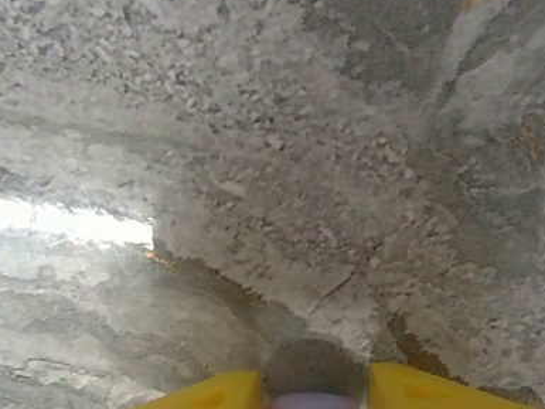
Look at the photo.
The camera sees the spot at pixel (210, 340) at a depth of 9 cm.
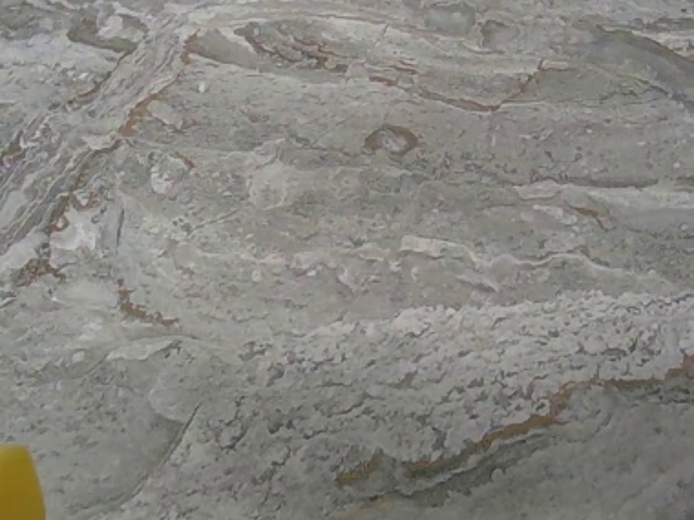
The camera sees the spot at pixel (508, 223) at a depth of 18 cm.
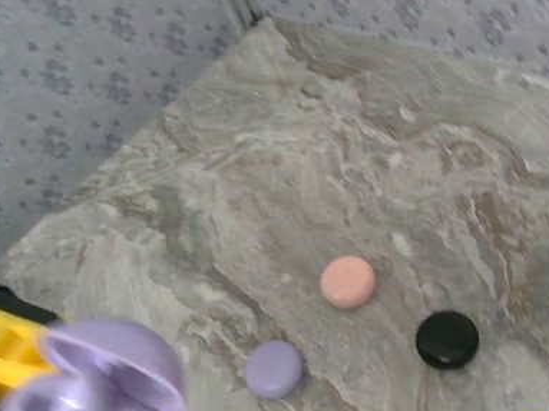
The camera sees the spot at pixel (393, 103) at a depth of 64 cm.
